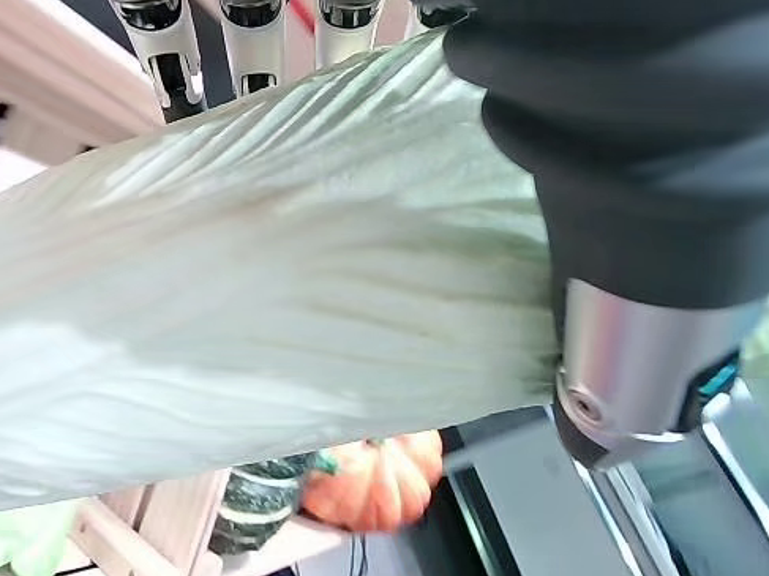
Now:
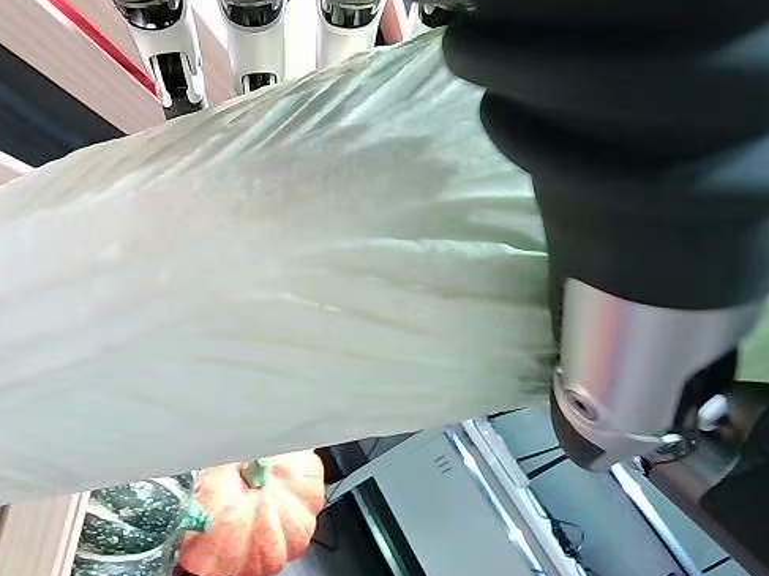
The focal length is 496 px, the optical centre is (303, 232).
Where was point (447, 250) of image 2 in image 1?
moved
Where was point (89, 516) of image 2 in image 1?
hidden
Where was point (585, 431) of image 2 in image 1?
on the gripper
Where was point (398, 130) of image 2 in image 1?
moved
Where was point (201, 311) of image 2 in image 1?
moved
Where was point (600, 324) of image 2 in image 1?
on the gripper
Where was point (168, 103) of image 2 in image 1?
on the gripper
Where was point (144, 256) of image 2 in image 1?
moved
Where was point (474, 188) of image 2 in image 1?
moved
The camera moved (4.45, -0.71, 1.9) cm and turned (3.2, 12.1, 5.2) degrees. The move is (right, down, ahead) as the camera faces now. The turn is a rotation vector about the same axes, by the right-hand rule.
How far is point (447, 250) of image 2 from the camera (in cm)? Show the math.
Same point in image 1: it moved, so can't triangulate
Estimated depth ≈ 8.4 cm
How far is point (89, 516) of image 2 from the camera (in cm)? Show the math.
Same point in image 1: hidden, so can't triangulate
Estimated depth ≈ 43.8 cm
